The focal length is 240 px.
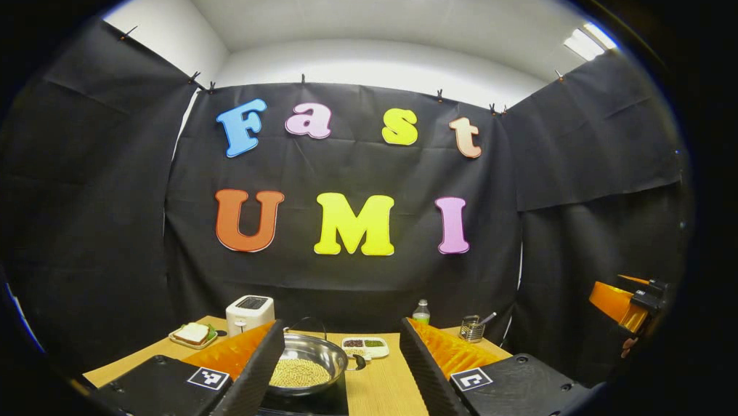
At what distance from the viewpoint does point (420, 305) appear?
0.688 metres

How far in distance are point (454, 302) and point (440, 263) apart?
0.742 ft

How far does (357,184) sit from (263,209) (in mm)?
430

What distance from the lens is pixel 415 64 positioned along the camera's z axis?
136.1cm

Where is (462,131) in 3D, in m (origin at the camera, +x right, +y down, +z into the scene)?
(0.533, -0.494, 1.178)

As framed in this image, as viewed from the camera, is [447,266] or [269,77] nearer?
[447,266]

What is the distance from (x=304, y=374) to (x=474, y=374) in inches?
20.36

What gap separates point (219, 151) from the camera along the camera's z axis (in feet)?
3.003

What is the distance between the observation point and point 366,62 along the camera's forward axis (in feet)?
4.316

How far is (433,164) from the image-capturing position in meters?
1.096

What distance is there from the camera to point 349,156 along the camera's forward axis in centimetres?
104.3

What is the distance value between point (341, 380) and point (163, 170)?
1.149m

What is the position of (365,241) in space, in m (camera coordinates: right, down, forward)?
(-0.016, 0.159, 0.977)

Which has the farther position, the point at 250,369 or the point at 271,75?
the point at 271,75

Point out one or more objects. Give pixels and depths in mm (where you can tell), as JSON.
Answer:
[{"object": "table", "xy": [387, 412]}, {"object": "black induction cooktop", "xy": [303, 412]}, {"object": "toaster", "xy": [249, 313], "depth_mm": 533}, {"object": "round steel pot", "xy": [305, 364], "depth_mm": 434}]

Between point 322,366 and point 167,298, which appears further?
point 167,298

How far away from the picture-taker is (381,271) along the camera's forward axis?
94.5 cm

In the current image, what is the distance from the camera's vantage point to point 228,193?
0.882 metres
